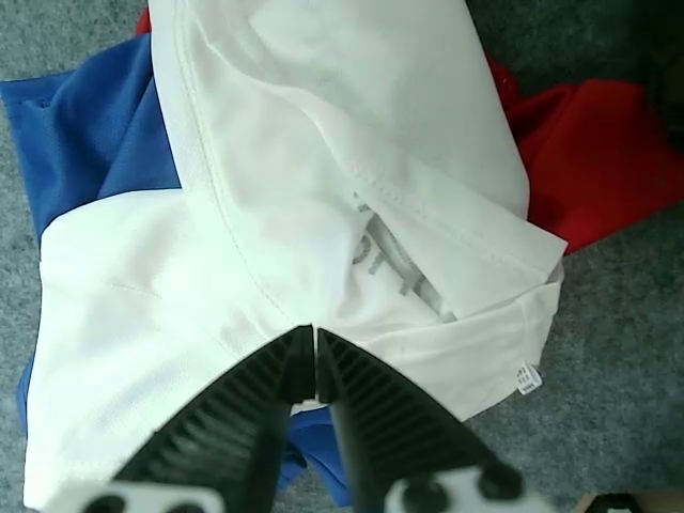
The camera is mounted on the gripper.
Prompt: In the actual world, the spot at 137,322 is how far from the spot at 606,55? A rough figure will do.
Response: Approximately 0.22m

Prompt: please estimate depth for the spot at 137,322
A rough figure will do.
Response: Approximately 0.20m

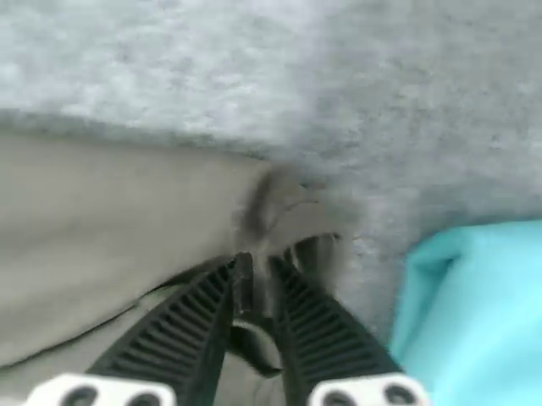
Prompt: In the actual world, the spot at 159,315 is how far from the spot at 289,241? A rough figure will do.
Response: Approximately 0.06m

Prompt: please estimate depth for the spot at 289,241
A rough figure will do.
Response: Approximately 0.14m

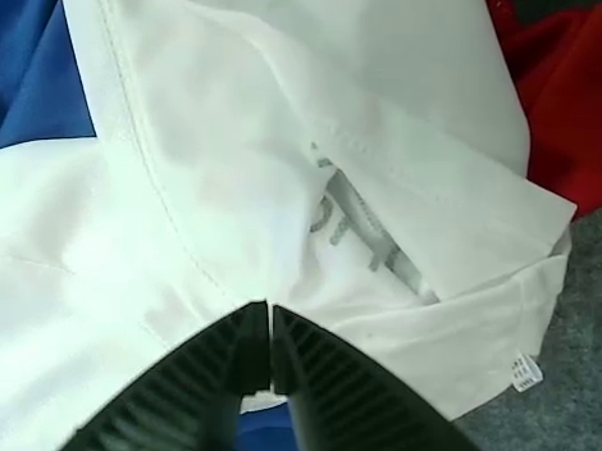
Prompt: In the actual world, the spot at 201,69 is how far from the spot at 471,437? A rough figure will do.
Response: Approximately 0.18m

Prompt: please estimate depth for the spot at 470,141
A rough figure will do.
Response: Approximately 0.16m

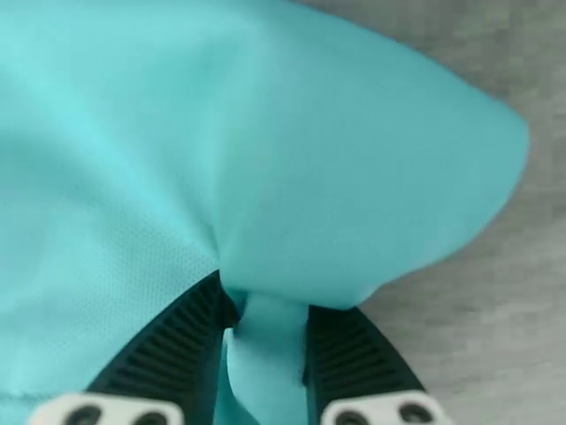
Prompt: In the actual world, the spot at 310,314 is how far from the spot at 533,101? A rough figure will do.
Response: Approximately 0.09m

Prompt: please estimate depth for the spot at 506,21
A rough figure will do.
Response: Approximately 0.11m

